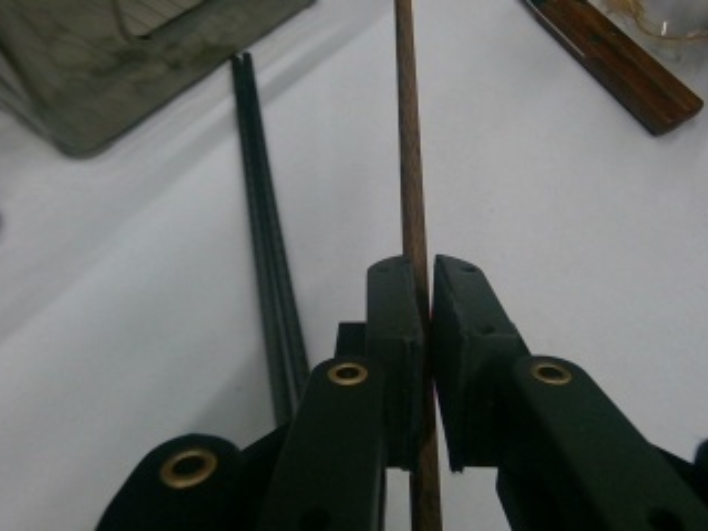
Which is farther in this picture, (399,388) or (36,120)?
(36,120)

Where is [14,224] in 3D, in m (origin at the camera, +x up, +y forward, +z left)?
(0.014, 0.169, 0.116)

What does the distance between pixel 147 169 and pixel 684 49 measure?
0.295m

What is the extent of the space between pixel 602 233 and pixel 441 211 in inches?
2.74

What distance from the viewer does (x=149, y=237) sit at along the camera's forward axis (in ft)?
0.563

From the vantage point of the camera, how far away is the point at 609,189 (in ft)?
0.685

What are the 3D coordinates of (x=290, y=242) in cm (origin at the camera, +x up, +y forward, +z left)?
(0.9, 17.7, 2.3)

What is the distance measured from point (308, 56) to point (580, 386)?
0.674ft

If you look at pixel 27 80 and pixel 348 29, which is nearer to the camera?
pixel 27 80

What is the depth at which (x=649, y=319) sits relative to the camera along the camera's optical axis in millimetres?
178

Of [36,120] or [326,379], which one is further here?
[36,120]

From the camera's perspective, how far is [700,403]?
0.536 ft

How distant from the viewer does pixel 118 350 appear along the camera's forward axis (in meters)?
0.152

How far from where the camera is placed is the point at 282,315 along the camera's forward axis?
161 millimetres

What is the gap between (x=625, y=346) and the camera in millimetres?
171

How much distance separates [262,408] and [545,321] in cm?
10.4

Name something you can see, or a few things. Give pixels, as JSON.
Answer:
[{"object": "brown chopstick", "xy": [410, 167]}]

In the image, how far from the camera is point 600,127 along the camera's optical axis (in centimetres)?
22.8
